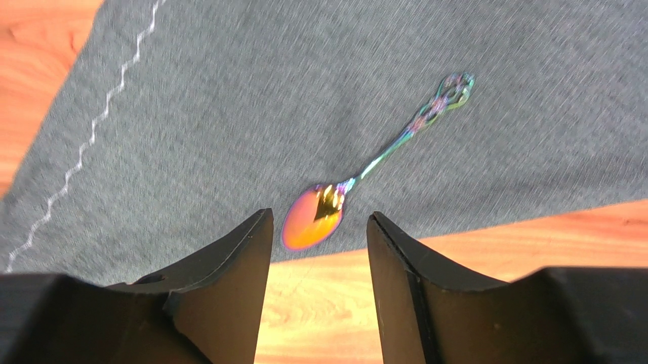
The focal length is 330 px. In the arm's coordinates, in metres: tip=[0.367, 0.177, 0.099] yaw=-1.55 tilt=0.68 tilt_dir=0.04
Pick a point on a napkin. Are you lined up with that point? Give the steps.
Napkin: at (267, 98)
Where the gripper would land if lowered straight down: (322, 182)
Gap right in the picture ≈ -0.036 m
Gap up in the picture ≈ 0.058 m
Picture right, in the arm's axes = (cos(yaw), sin(yaw)) = (cos(-1.55), sin(-1.55)) = (0.021, -1.000)
Picture up, in the arm's axes = (-sin(yaw), cos(yaw)) = (1.000, 0.021)
Move = gap right · picture right + gap up · picture up = -0.036 · (0.021, -1.000) + 0.058 · (1.000, 0.021) = (0.057, 0.037) m
New position = tip + move = (0.367, 0.177) + (0.057, 0.037) = (0.424, 0.214) m
Length of the move = √(0.057² + 0.037²) = 0.068 m
Lined up (within 0.02 m)? 0.068 ≥ 0.02, so no
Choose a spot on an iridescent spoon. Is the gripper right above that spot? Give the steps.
Iridescent spoon: at (380, 155)
Where the gripper would land if lowered straight down: (322, 182)
Gap right in the picture ≈ 0.040 m
Gap up in the picture ≈ 0.019 m
Picture right, in the arm's axes = (cos(yaw), sin(yaw)) = (cos(-1.55), sin(-1.55)) = (0.021, -1.000)
Picture up, in the arm's axes = (-sin(yaw), cos(yaw)) = (1.000, 0.021)
Move = gap right · picture right + gap up · picture up = 0.040 · (0.021, -1.000) + 0.019 · (1.000, 0.021) = (0.020, -0.040) m
New position = tip + move = (0.367, 0.177) + (0.020, -0.040) = (0.387, 0.137) m
Length of the move = √(0.020² + (-0.040)²) = 0.045 m
Lined up (within 0.02 m)? 0.045 ≥ 0.02, so no
